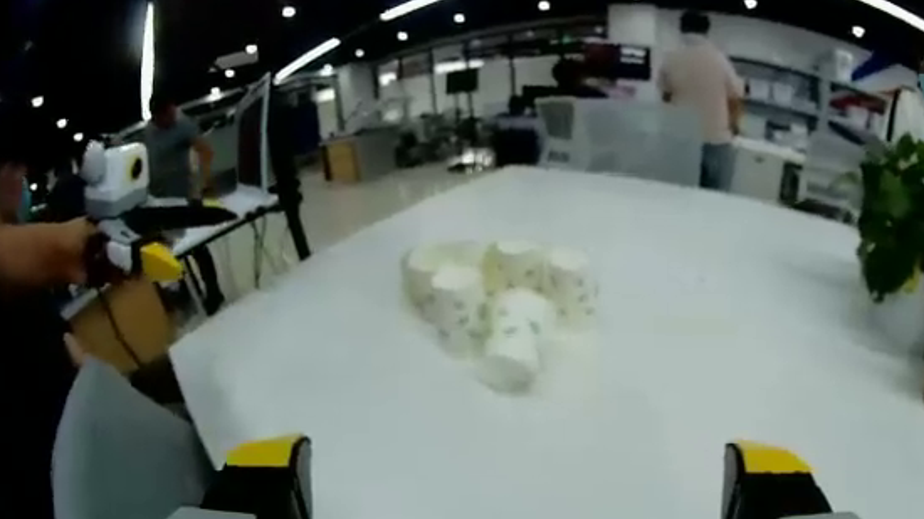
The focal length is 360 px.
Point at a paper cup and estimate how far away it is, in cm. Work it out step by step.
Location: (459, 303)
Edges: (458, 266), (458, 355)
Span in pixels = 355 - 266 = 89 px
Physical span ~ 9.8 cm
Distance = focal length * physical span / span in pixels = 360 * 9.8 / 89 = 39.6 cm
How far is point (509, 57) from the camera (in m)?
4.693
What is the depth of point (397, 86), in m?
4.900
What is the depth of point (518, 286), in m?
0.431
